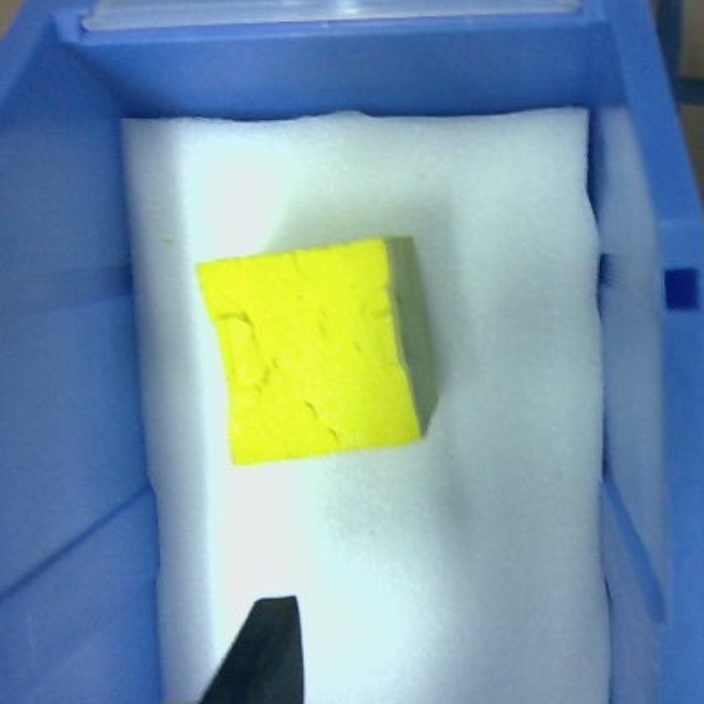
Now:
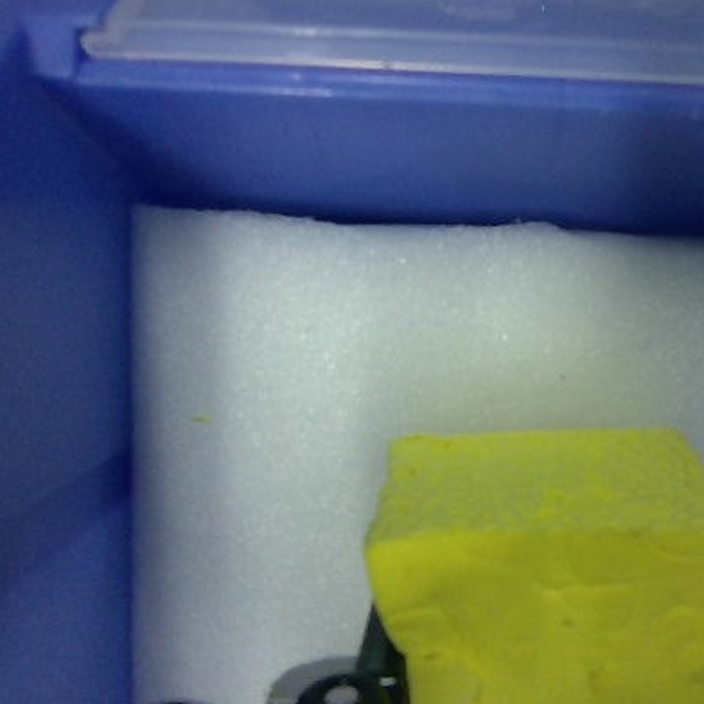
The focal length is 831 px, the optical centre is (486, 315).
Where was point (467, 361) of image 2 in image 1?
[317, 196]
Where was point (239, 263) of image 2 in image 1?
[182, 148]
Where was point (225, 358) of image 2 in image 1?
[178, 205]
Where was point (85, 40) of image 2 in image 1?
[83, 21]
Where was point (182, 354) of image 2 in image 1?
[154, 204]
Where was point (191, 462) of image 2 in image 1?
[164, 268]
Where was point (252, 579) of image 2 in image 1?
[205, 336]
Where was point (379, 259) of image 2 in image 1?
[261, 140]
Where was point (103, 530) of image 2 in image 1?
[116, 305]
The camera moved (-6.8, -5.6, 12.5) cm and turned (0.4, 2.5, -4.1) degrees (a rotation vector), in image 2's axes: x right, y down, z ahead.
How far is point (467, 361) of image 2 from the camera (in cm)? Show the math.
In image 1: (317, 196)
Lens distortion: small
Corrected for the turn = (317, 196) rotated by (-0.4, -2.5, 4.1) degrees = (288, 188)
Parallax in x = 288 - 467 = -179 px
Pixels from centre = 288 - 486 = -198 px
Depth = (focal length * move right - pixels from centre * move ahead) / parallax = (831 * (-6.8) - (-198) * 12.5) / (-179) = (-5650.8 - (-2475)) / (-179) = -3175.8 / (-179) = 17.7 cm
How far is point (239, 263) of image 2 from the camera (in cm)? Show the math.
In image 1: (182, 148)
Lens distortion: small
Corrected for the turn = (182, 148) rotated by (-0.4, -2.5, 4.1) degrees = (154, 128)
Parallax in y = 128 - 263 = -135 px
Pixels from centre = 128 - 315 = -187 px
Depth = (focal length * move down - pixels from centre * move ahead) / parallax = (831 * (-5.6) - (-187) * 12.5) / (-135) = (-4653.6 - (-2337.5)) / (-135) = -2316.1 / (-135) = 17.2 cm
